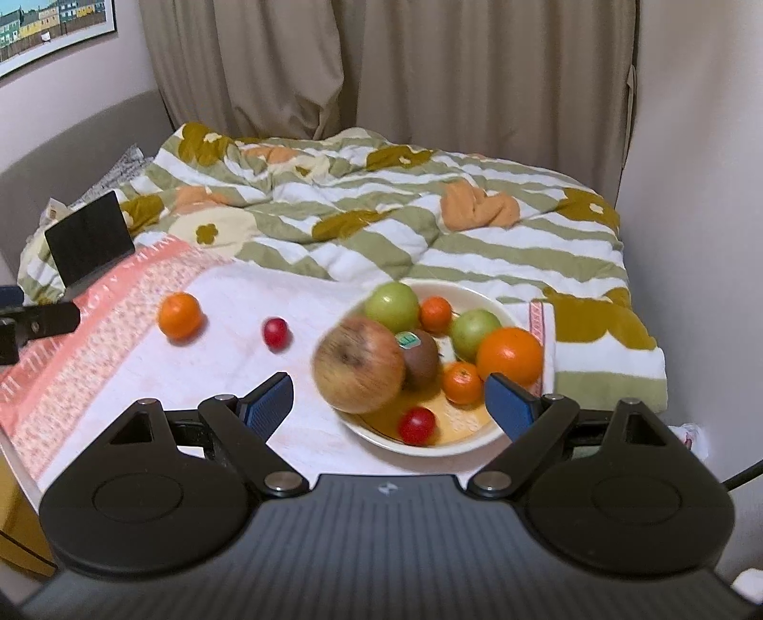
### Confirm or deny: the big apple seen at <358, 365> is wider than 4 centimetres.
yes

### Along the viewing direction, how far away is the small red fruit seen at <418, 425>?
Estimated at 10.6 inches.

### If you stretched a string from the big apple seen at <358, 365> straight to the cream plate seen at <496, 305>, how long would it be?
About 7.1 inches.

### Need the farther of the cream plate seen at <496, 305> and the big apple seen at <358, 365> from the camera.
Looks like the cream plate.

